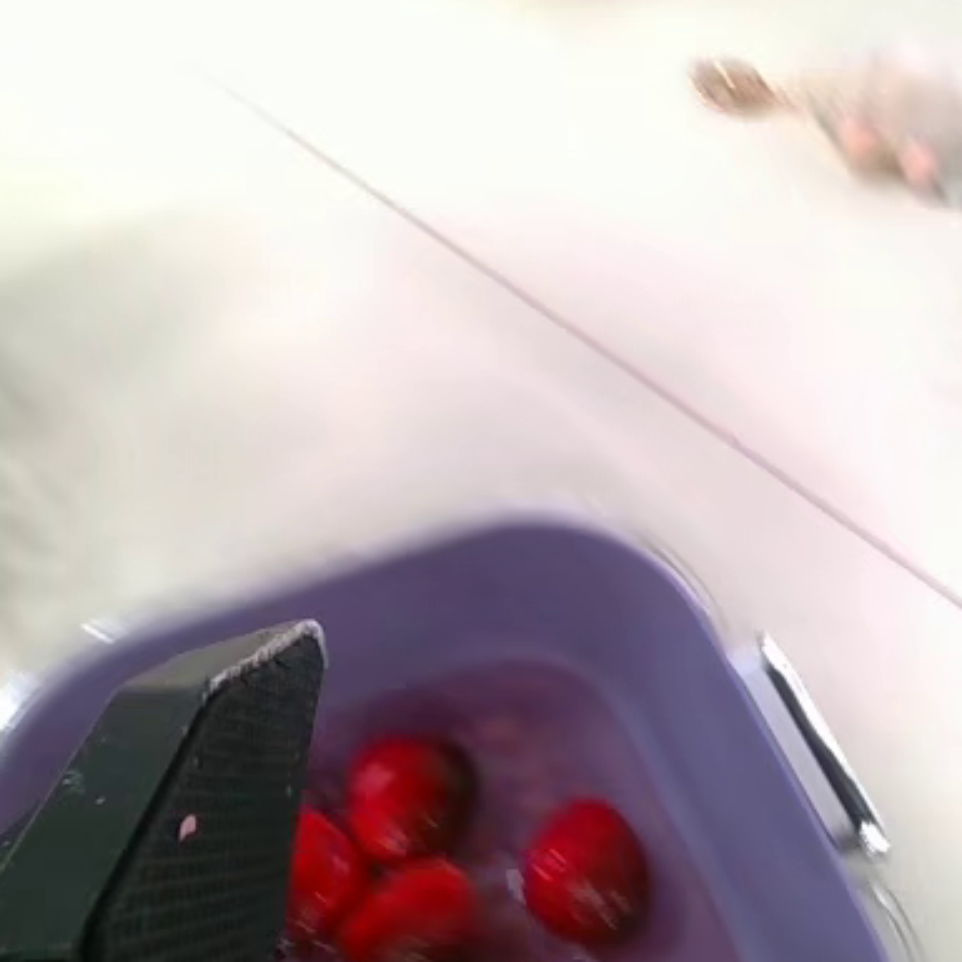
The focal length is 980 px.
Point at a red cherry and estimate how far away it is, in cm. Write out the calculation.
Position in the image: (584, 870)
Endpoints: (537, 839), (645, 912)
Size in the image = √((645 − 537)² + (912 − 839)²) = 130 px
True size ≈ 2.8 cm
Depth = focal length × true size ÷ size in the image = 980 × 2.8 ÷ 130 = 21.1 cm
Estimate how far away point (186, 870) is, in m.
0.07
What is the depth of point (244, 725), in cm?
8.0
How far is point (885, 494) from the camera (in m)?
0.31
